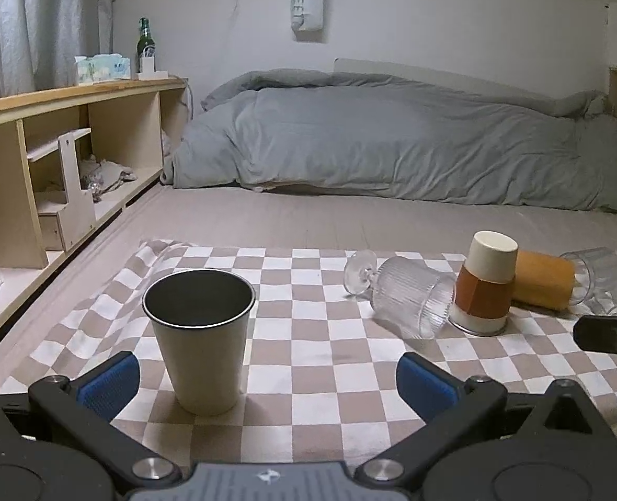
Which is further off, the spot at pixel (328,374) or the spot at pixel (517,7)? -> the spot at pixel (517,7)
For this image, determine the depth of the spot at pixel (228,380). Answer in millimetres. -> 286 mm
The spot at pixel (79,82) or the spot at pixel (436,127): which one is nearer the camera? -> the spot at pixel (79,82)
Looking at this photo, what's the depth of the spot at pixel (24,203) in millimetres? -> 479 mm
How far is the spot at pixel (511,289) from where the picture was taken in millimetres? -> 407 mm
